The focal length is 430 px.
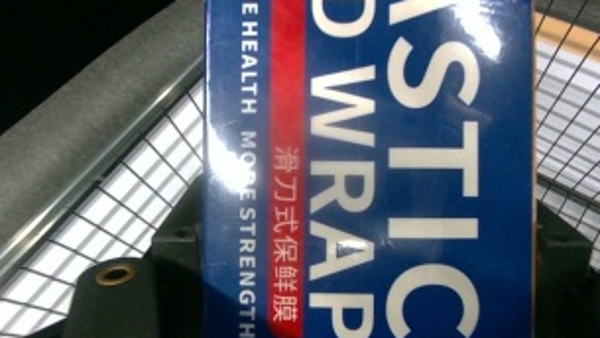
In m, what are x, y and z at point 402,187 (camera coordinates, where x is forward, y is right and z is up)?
(0.062, 0.015, -0.003)

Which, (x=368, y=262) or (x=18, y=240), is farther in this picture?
(x=18, y=240)

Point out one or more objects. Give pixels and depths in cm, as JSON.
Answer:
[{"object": "box", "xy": [372, 169], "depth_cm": 6.2}]

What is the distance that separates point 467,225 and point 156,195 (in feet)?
0.99

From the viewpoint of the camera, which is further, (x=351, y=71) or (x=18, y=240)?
(x=18, y=240)

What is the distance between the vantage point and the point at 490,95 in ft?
0.21

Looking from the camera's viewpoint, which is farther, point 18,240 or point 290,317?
point 18,240

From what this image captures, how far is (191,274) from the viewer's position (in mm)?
69

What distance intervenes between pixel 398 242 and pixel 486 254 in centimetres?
1.4

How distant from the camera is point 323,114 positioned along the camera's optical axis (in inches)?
2.49

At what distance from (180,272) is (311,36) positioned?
43 millimetres

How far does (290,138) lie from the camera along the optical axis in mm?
64

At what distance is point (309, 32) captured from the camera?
2.56 inches

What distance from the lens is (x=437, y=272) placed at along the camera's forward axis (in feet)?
0.20

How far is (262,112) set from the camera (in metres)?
0.07

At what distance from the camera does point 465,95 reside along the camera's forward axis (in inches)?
2.50

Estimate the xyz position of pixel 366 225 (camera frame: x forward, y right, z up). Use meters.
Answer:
(0.062, 0.010, -0.008)
